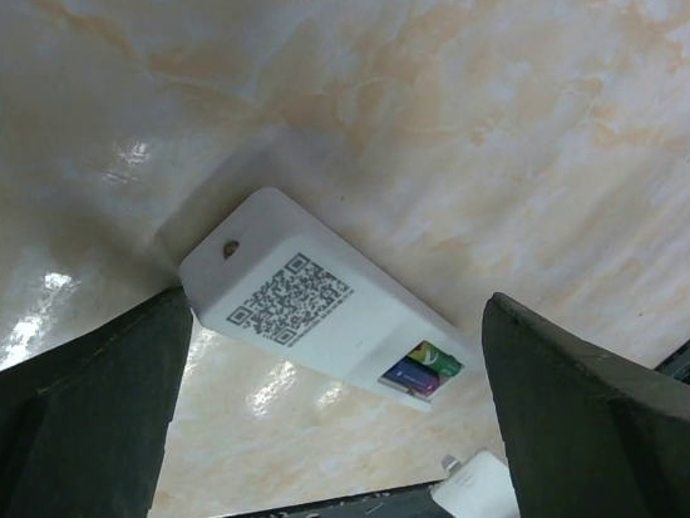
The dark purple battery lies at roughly 207 millimetres from the camera.
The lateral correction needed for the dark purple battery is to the right.
